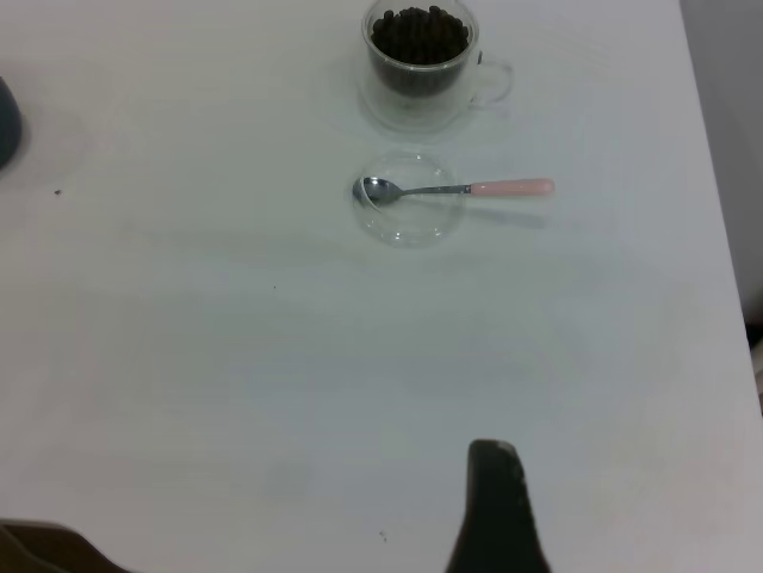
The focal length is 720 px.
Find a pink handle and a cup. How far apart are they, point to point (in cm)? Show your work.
Pink handle: at (520, 188), depth ≈ 52.5 cm
Cup: at (409, 96), depth ≈ 57.2 cm
Difference in the image plane ≈ 11.1 cm
Depth difference = 57.2 - 52.5 = 4.7 cm
Straight-line distance = √(difference in the image plane² + depth difference²) = √(11.1² + 4.7²) = 12.1 cm
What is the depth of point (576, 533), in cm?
44.5
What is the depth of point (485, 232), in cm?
54.4
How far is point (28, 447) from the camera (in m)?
0.45
